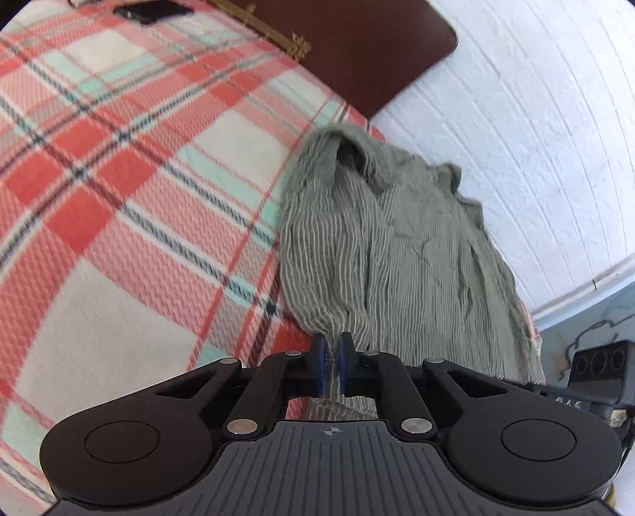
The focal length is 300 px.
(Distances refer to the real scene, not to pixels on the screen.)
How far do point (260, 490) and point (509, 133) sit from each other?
0.54 m

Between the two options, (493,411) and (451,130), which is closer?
(493,411)

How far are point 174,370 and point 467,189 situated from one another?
51.8 centimetres

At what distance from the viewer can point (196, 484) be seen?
4.1 cm

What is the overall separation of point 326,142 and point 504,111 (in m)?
0.33

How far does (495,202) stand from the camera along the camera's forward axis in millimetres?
471

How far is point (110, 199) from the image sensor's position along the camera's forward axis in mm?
131

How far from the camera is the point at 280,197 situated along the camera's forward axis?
23.4 centimetres

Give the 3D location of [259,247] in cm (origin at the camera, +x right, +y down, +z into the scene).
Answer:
(-4.7, -1.4, 19.6)

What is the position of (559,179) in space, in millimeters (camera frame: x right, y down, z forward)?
(421, -161, 397)

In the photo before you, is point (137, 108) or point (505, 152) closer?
point (137, 108)

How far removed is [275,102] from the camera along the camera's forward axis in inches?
11.92

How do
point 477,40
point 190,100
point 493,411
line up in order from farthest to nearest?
point 477,40
point 190,100
point 493,411

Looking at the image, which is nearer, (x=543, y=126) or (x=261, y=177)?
(x=261, y=177)

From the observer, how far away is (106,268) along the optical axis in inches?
4.61

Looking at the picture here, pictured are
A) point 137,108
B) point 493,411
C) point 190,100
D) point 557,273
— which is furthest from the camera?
point 557,273

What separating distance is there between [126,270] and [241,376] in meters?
0.09

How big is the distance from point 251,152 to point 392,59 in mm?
294

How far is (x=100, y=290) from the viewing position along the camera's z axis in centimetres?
11.1

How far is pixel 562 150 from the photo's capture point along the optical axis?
36.4cm

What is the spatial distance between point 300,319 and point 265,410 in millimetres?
118

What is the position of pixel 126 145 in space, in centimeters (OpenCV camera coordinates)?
(-13.4, -8.1, 14.9)

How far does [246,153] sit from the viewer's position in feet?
0.75
